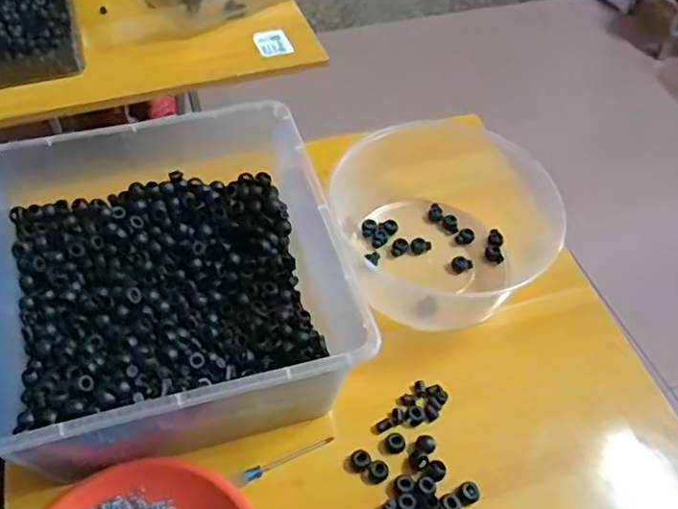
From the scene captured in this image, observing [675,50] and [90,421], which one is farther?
[675,50]

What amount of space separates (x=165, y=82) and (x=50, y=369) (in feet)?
1.635

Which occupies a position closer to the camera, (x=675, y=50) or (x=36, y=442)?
(x=36, y=442)

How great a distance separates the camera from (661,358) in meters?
1.630

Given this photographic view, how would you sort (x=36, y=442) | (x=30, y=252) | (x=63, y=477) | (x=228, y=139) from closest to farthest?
(x=36, y=442), (x=63, y=477), (x=30, y=252), (x=228, y=139)

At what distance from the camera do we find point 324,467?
52.9 centimetres

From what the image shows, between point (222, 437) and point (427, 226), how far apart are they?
1.084ft

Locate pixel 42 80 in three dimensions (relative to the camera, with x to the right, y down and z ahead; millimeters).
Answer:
(-399, -235, 817)

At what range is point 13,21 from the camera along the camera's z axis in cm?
80.7

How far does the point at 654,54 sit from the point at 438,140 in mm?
1300

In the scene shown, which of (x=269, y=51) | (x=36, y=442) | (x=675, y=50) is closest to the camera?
(x=36, y=442)

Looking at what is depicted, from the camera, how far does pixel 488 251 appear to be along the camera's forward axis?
676 millimetres

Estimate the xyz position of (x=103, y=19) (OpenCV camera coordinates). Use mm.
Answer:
(-354, -352, 915)

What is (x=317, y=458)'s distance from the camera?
53.3cm

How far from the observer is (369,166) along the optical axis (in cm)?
72.3

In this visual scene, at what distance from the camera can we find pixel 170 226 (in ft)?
1.993

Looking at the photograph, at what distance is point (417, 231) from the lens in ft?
2.261

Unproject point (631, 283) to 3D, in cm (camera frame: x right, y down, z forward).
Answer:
(80.1, 8.1, 169.5)

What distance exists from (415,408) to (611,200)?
1352 mm

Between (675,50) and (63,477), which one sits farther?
(675,50)

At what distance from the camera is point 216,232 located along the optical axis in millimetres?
614

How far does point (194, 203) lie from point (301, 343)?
0.601ft

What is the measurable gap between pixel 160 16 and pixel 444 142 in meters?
0.490
